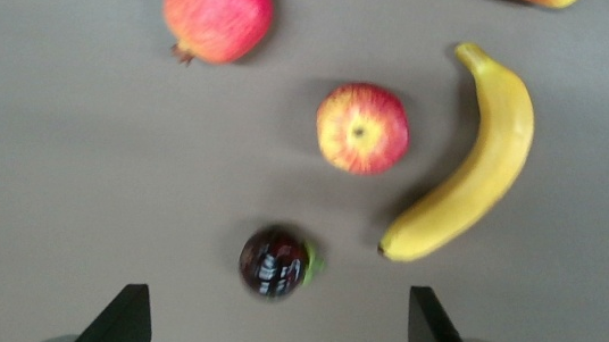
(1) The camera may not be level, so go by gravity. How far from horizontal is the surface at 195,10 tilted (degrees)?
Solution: 13°
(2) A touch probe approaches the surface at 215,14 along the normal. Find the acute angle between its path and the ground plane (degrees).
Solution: 80°
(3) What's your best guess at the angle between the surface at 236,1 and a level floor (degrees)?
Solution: 28°
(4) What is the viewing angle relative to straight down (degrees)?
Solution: 17°
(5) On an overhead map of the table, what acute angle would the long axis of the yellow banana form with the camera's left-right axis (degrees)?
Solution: 71°
